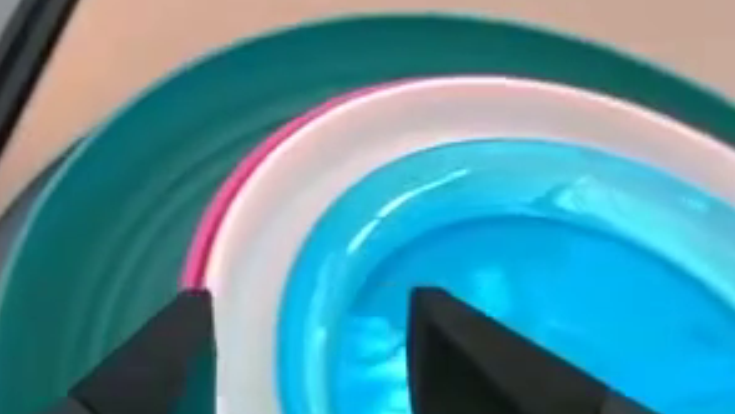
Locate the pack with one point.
pack not visible
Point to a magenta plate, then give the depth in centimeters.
column 232, row 258, 19.2 cm
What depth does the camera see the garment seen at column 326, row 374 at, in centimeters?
not in this picture
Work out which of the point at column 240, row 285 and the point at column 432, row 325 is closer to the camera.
point at column 432, row 325
